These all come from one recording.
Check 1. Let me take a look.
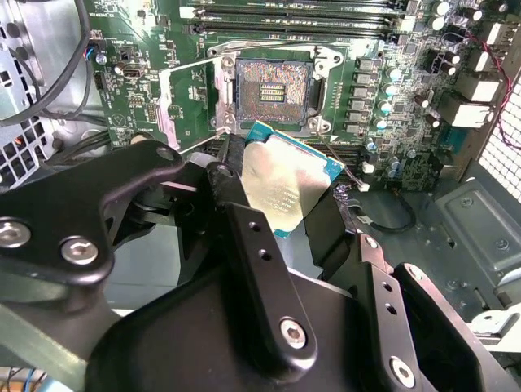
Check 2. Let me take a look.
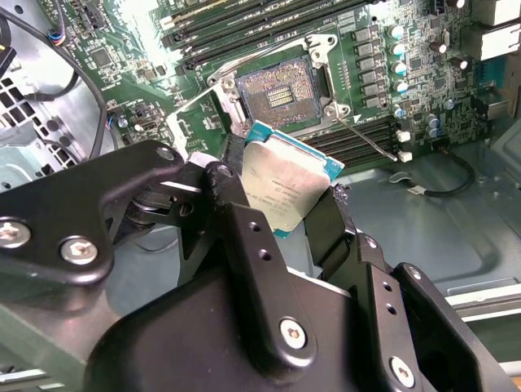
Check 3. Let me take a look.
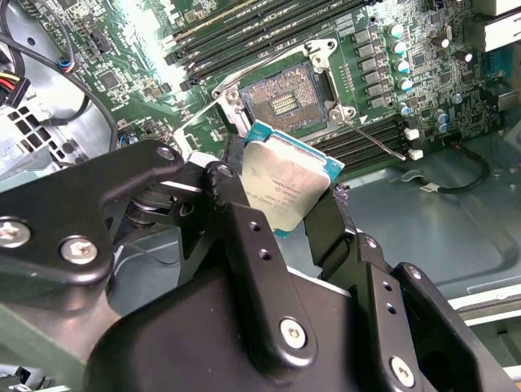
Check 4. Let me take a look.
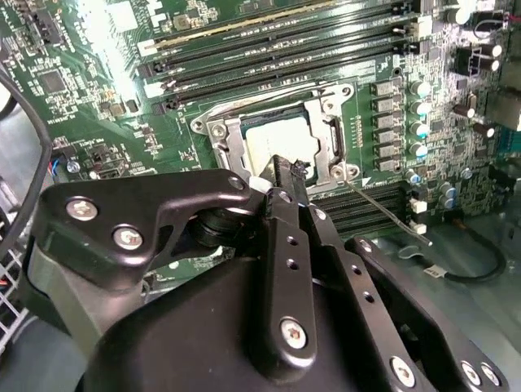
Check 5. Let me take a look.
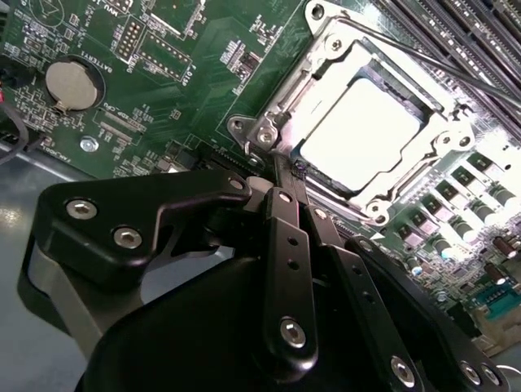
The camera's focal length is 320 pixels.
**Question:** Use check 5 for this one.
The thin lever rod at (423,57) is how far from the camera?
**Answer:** 13.0 cm

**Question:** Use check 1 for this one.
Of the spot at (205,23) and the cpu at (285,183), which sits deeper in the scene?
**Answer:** The spot at (205,23)

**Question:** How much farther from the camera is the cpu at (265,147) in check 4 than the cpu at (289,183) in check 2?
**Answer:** 5.8 cm

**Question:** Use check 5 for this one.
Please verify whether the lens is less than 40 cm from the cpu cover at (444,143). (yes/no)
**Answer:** Yes

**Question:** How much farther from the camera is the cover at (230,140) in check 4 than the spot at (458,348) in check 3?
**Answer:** 11.8 cm

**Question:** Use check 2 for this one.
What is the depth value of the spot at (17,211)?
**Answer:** 6.4 cm

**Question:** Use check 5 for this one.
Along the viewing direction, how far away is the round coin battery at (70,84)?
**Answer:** 13.0 cm

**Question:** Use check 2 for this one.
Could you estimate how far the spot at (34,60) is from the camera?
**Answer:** 26.0 cm

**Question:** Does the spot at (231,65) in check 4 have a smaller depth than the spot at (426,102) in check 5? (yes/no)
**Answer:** No

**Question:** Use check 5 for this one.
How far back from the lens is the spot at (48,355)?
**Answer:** 22.9 cm

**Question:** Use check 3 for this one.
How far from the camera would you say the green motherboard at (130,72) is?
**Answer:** 25.2 cm

